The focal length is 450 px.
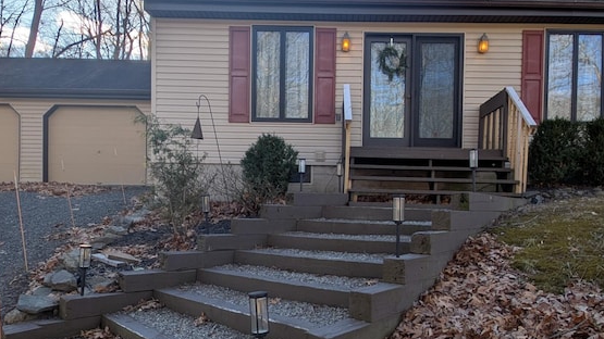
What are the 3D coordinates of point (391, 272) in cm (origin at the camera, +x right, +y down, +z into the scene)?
(70, 80, 335)

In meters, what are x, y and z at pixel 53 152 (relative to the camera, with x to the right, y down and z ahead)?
(-6.40, -0.38, 12.47)

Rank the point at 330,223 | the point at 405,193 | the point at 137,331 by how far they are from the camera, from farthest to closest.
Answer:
1. the point at 405,193
2. the point at 330,223
3. the point at 137,331

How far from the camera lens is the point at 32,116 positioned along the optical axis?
12460 mm

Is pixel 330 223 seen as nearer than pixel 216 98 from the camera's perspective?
Yes

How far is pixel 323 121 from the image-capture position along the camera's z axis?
8.29m

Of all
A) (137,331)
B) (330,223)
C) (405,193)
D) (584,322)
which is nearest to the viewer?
(584,322)

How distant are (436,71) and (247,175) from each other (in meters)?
4.05

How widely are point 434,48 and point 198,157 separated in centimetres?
473

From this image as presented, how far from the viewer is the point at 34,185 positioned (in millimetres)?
11273

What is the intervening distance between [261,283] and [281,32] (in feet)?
18.6

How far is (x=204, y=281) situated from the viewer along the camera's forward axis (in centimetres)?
478

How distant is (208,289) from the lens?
14.8 ft

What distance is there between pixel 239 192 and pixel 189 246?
1432 millimetres

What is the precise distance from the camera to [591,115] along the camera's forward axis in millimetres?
7727

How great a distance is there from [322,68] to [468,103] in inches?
107

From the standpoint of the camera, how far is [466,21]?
8.01 meters

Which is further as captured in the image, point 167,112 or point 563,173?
point 167,112

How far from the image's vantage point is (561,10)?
7.63 m

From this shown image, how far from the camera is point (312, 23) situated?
27.5 feet

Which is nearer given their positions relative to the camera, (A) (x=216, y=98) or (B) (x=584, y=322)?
(B) (x=584, y=322)

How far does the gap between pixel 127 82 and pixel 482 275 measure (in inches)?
452

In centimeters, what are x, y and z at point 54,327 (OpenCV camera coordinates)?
(-222, 146, 419)
